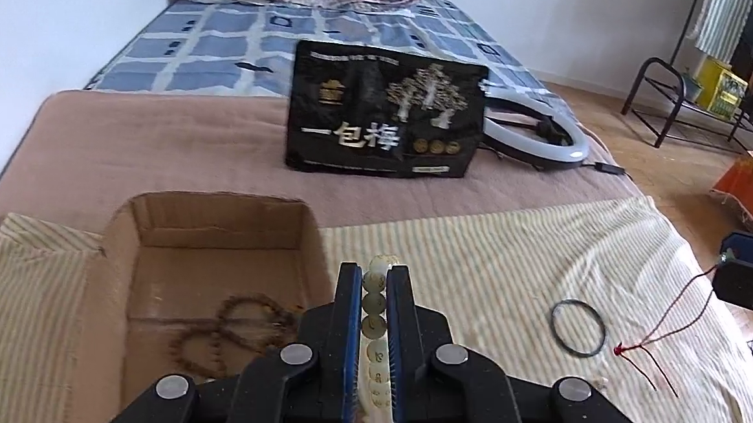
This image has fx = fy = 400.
- If the black snack bag at pixel (367,110) were picked up and set down at the cardboard box at pixel (198,282), which way would it have moved across the image: left or right?
A: right B: left
- B
- Is the black snack bag at pixel (367,110) too wide for a parallel gripper with a 0.3 meters stroke?
A: No B: Yes
- A
- The black snack bag at pixel (367,110) doesn't move. Which direction in the frame, up or down, does the cardboard box at pixel (198,282) have to travel to reach it?
A: up B: down
- A
